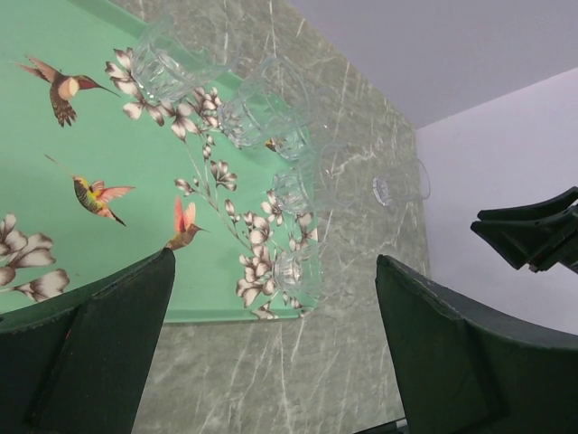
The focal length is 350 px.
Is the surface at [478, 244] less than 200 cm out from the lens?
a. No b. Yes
b.
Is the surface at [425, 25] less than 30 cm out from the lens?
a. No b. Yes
a.
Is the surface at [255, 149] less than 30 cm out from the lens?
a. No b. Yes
a.
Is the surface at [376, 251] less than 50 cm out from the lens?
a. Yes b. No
b.
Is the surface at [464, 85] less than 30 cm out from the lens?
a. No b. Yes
a.
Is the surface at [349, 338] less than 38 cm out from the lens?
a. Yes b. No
b.
